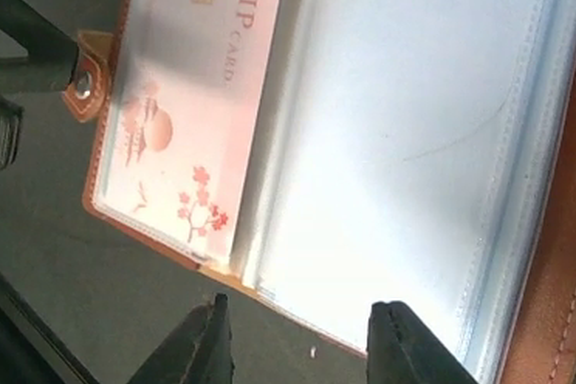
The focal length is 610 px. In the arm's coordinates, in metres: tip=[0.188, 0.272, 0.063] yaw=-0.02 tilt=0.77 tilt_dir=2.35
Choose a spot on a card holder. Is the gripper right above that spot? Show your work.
Card holder: pixel (510, 302)
Spot straight below the gripper: (421, 282)
Gap right in the image ≈ 0.019 m
Gap up in the image ≈ -0.003 m
Image right, in the arm's axes = (cos(yaw), sin(yaw)) = (cos(-0.02), sin(-0.02)) = (1.000, -0.020)
Image up, in the arm's axes = (-sin(yaw), cos(yaw)) = (0.020, 1.000)
Move = gap right × image right + gap up × image up = 0.019 × (1.000, -0.020) + (-0.003) × (0.020, 1.000) = (0.019, -0.003) m
Goal = tip + move = (0.188, 0.272) + (0.019, -0.003) = (0.207, 0.269) m
Distance to move = √(0.019² + (-0.003)²) = 0.019 m
Lined up (within 0.02 m)? 0.019 < 0.02, so yes
